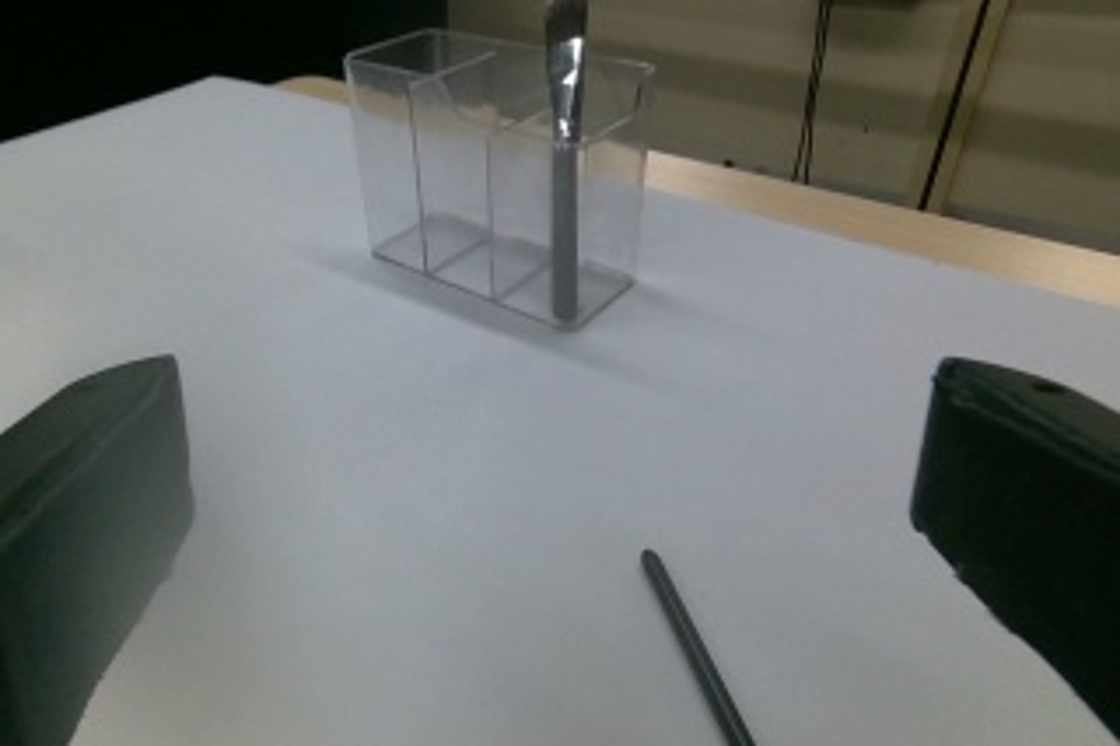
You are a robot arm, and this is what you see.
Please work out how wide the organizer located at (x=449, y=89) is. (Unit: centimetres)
13.0

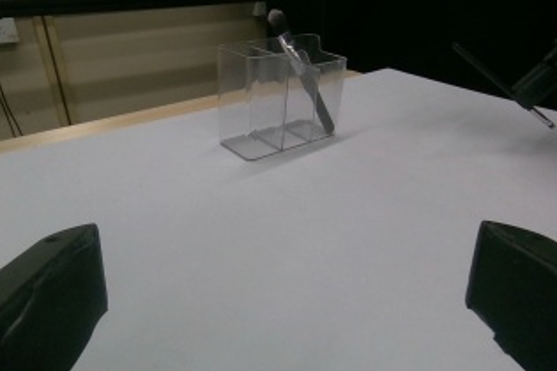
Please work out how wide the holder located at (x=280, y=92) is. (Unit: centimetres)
13.0

